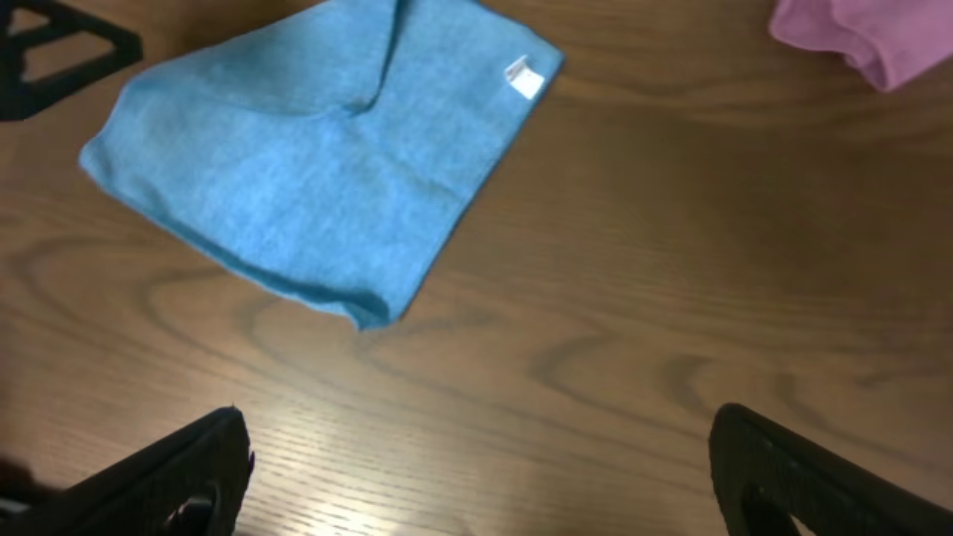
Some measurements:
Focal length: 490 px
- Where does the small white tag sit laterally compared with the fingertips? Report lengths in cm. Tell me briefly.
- Looks like 4.0 centimetres to the right.
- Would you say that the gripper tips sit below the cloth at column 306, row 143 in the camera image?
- Yes.
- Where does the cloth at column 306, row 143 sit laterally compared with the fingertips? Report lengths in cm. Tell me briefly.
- Looks like 13.8 centimetres to the left.
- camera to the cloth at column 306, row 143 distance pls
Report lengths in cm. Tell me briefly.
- It's roughly 39.5 centimetres from the lens.
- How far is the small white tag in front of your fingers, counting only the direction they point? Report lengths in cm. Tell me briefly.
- Roughly 33.9 centimetres.
